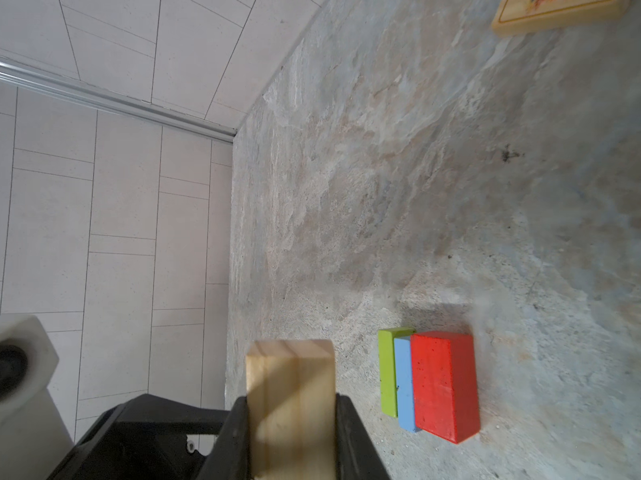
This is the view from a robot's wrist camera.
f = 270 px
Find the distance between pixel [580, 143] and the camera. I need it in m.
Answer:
0.164 metres
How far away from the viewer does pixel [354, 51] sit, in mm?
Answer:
329 millimetres
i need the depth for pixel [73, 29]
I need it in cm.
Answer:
44.3 centimetres
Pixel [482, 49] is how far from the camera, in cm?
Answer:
21.3 centimetres
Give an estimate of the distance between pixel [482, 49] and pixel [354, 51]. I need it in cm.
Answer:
15.9 centimetres
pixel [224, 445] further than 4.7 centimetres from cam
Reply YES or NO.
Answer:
YES
